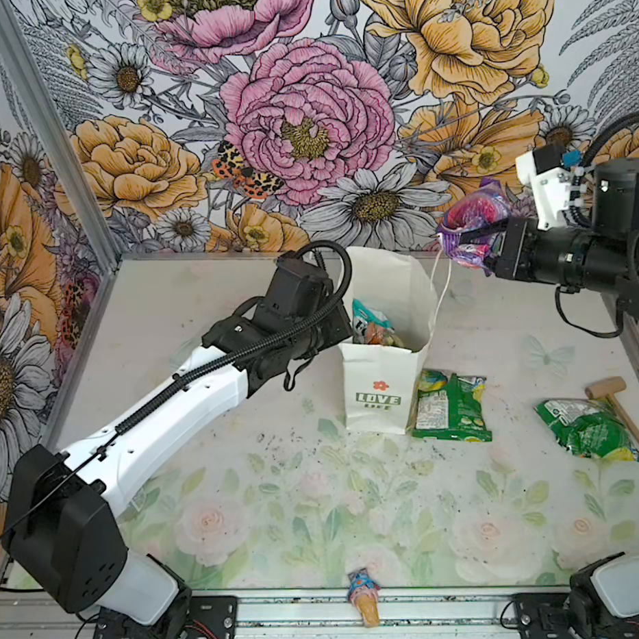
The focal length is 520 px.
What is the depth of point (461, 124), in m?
1.02
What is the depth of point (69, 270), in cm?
109.8
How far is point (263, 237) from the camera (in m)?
1.24
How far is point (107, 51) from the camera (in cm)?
90.7
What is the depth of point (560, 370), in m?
1.04
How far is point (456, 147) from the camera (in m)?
1.06
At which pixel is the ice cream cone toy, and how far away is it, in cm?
(364, 590), 75.7 cm
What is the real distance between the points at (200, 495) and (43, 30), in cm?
82.9
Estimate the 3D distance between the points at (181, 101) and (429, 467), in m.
0.81
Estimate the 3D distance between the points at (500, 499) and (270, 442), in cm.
40.9
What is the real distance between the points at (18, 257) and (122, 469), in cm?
65.7
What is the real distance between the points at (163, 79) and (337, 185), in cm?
39.7
